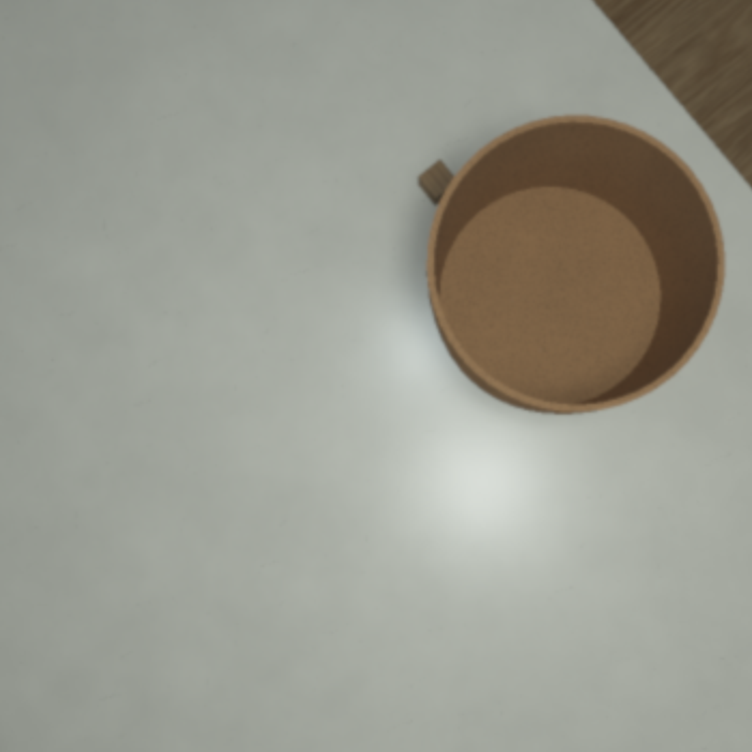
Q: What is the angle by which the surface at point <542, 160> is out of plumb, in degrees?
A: 4
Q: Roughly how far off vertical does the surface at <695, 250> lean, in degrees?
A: 2
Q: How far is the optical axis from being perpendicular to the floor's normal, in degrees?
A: 84
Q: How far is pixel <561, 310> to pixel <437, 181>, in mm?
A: 132
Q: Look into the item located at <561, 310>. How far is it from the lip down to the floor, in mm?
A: 110
